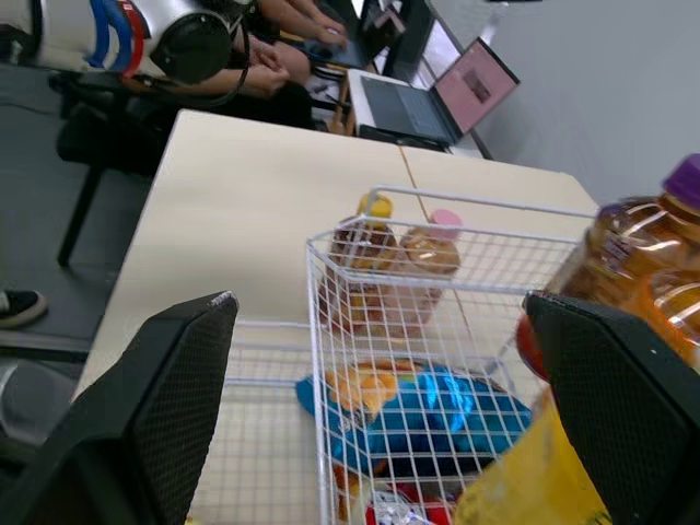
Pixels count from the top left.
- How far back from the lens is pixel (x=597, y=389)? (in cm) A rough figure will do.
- 8 cm
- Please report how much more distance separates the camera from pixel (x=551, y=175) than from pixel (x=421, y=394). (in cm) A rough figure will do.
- 54 cm
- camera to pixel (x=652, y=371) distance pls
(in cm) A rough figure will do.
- 6 cm
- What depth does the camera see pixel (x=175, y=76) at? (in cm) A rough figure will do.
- 33 cm
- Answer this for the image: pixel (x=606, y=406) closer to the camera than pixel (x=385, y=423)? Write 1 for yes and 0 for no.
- 1
